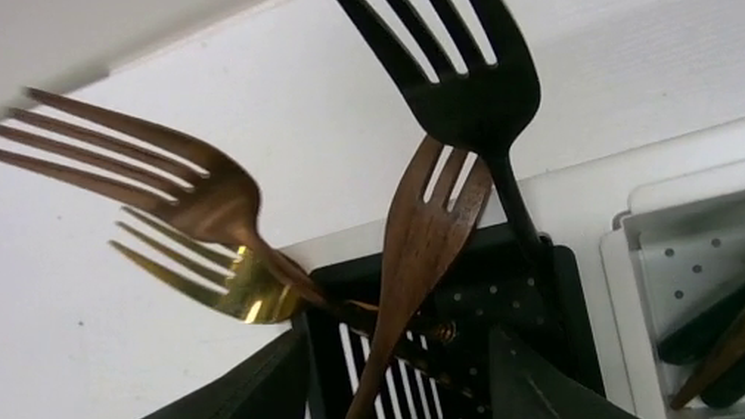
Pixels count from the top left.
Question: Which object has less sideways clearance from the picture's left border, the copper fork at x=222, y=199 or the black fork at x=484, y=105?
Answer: the copper fork

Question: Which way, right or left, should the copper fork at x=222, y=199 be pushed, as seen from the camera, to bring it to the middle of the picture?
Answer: right

